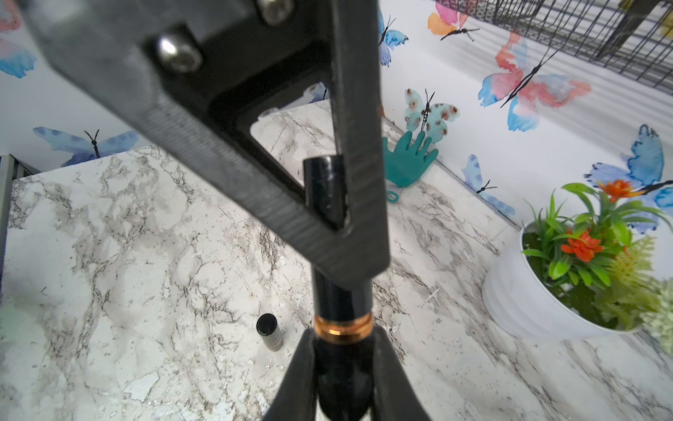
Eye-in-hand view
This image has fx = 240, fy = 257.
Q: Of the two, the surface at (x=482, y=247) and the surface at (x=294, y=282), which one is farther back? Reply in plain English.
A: The surface at (x=482, y=247), it's more distant.
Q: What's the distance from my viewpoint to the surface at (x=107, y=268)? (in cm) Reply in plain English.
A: Approximately 31.5 centimeters.
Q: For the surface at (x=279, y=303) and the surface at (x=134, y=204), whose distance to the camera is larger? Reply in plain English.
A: Looks like the surface at (x=134, y=204).
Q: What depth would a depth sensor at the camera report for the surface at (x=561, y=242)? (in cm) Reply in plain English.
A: Around 24.9 centimeters.
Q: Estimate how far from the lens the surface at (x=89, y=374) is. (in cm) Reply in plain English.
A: It's roughly 24.9 centimeters from the lens.
